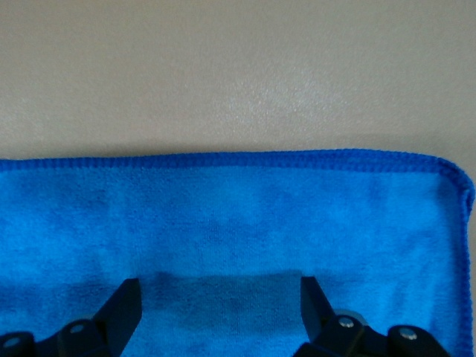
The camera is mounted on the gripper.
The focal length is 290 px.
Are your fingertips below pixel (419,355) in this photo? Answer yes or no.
No
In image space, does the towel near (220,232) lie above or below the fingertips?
Above
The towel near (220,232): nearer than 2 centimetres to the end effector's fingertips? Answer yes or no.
No
